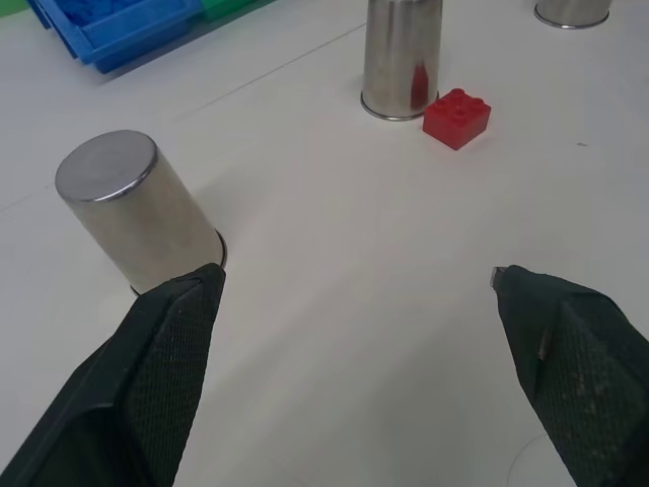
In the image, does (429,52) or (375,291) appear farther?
(429,52)

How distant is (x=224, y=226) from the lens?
252 mm

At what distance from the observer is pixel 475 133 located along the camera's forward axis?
268 mm

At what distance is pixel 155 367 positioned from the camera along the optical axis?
2.51 inches

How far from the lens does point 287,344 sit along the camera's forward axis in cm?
20.1

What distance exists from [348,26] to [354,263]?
263mm

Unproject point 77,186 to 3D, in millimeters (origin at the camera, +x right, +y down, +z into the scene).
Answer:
(-106, -26, 170)

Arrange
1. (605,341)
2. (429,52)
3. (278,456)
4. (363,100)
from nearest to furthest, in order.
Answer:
(605,341)
(278,456)
(429,52)
(363,100)

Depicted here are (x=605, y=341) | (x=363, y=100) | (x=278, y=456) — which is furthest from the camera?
(x=363, y=100)

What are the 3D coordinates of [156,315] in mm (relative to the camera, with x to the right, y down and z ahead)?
(-29, 12, 70)

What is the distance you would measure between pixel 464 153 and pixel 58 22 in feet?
1.103

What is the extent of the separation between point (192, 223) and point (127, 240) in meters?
0.034

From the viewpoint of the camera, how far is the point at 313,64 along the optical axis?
34.4 centimetres

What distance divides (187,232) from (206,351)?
130mm

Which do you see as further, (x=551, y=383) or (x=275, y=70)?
(x=275, y=70)

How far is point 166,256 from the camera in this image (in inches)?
7.87

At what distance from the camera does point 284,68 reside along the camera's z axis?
1.133 ft

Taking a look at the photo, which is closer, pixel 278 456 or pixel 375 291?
pixel 278 456

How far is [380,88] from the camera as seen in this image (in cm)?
28.0

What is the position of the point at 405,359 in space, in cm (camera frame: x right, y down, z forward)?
(3.7, 5.2, 18.3)

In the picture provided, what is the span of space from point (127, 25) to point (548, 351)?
0.399 meters

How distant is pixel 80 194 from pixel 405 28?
0.667 ft

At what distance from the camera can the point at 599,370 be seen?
0.204 ft
